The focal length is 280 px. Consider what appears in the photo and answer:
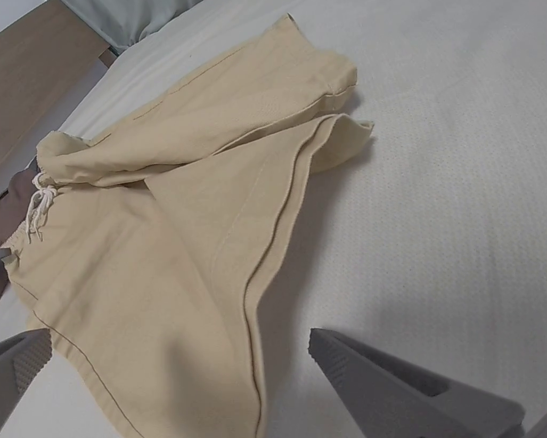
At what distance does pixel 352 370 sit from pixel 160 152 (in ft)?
0.565

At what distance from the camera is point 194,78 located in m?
0.356

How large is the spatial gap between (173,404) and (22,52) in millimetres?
1329

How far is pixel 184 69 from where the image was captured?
1.365 feet

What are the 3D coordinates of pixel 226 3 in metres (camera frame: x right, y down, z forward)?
(-0.086, -0.568, 0.610)

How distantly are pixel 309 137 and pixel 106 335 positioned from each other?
0.585ft

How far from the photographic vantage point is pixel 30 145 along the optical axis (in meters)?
0.745

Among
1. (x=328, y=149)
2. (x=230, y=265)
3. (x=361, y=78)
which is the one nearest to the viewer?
(x=230, y=265)

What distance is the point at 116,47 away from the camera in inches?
41.54

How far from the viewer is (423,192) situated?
132 mm

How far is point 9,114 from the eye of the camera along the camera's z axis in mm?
654

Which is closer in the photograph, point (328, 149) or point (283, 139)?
point (283, 139)

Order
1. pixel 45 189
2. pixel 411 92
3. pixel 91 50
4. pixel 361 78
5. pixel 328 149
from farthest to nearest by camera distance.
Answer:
pixel 91 50 → pixel 45 189 → pixel 361 78 → pixel 411 92 → pixel 328 149

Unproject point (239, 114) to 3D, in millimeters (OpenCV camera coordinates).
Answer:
(-19, -66, 169)

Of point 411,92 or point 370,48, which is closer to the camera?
point 411,92

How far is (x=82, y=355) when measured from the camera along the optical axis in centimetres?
16.0

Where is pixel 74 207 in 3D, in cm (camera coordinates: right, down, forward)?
(-25.3, -1.2, 29.4)

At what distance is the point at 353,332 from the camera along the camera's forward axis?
0.377 ft

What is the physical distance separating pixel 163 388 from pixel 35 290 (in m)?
0.227

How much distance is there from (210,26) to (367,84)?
0.502 meters

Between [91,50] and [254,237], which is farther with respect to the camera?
[91,50]

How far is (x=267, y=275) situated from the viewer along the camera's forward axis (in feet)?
0.297

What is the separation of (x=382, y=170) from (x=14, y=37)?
4.498ft
